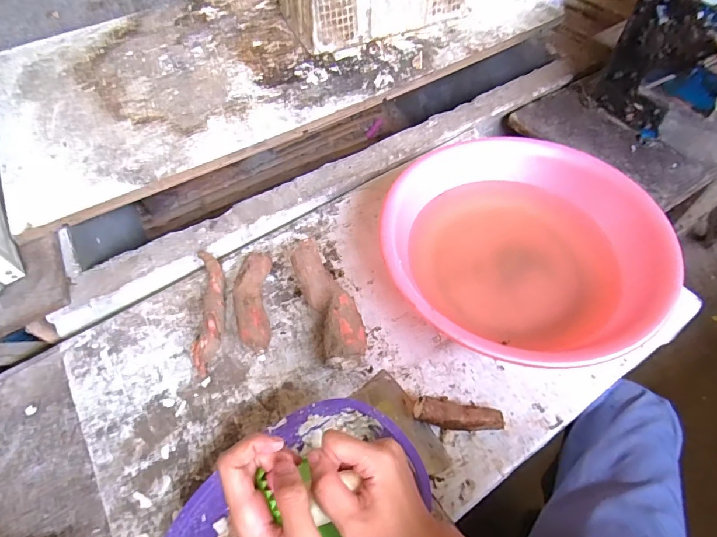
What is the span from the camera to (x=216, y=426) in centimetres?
58.3

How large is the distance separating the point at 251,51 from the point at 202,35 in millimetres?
174

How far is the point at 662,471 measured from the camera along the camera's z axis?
1.734 feet

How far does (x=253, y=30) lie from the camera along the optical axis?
44.83 inches

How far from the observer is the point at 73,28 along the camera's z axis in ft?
3.881

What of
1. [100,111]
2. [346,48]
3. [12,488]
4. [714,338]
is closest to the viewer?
[12,488]

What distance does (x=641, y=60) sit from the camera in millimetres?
758

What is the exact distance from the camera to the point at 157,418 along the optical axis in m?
0.593

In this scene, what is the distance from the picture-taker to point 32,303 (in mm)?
680

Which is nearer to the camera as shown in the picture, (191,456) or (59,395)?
(191,456)

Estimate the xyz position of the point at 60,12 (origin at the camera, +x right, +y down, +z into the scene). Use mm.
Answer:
(-838, -720, 1155)

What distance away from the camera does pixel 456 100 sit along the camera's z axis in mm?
1507

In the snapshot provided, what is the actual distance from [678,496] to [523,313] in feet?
0.951

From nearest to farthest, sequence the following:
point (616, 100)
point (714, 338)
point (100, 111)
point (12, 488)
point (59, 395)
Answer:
point (12, 488) → point (59, 395) → point (616, 100) → point (100, 111) → point (714, 338)

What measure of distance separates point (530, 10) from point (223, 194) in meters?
1.179

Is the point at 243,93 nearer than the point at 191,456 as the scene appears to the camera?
No

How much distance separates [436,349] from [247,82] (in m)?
0.785

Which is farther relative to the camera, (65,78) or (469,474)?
(65,78)

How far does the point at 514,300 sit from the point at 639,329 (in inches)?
7.33

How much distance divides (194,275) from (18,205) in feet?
1.216

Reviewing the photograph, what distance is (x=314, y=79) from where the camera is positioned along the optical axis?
0.995m

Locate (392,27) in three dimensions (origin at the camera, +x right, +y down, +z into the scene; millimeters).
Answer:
(90, -633, 1079)

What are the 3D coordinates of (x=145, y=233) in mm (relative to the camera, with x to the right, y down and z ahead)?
(-788, -128, 1517)
